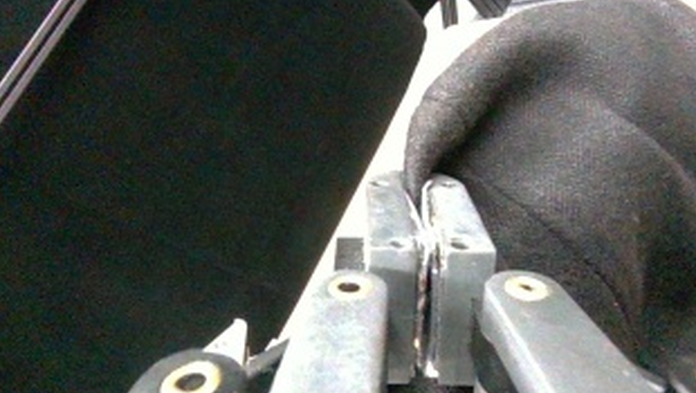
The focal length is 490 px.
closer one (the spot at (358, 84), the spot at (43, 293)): The spot at (43, 293)
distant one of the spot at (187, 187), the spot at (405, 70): The spot at (405, 70)
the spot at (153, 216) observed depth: 120 cm
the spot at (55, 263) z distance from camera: 111 cm
